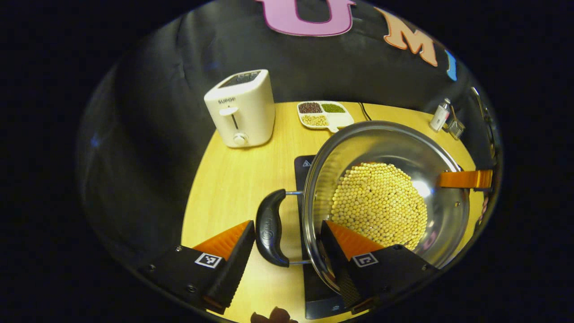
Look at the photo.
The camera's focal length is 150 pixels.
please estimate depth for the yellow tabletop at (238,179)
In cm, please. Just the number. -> 27.2
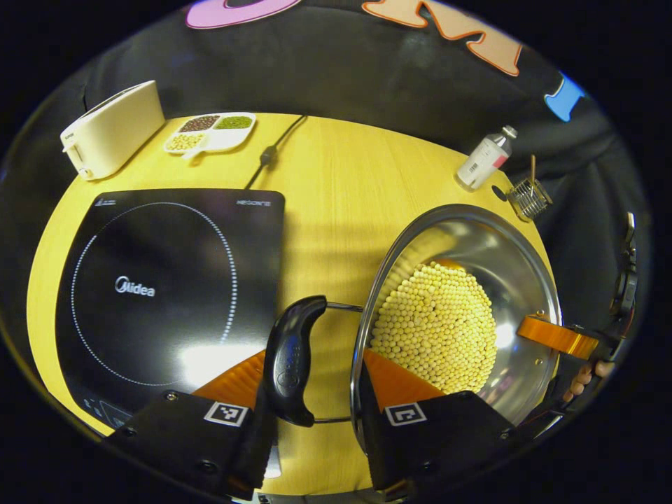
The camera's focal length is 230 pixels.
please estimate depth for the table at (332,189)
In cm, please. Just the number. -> 29.8
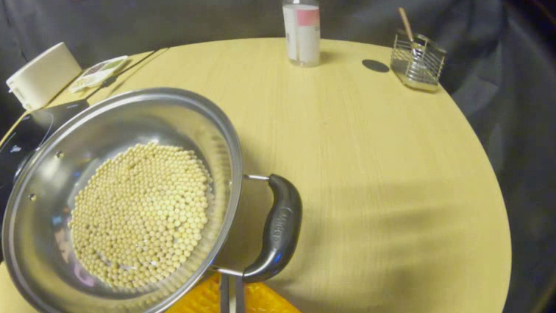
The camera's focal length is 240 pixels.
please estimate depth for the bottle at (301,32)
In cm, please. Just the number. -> 35.2
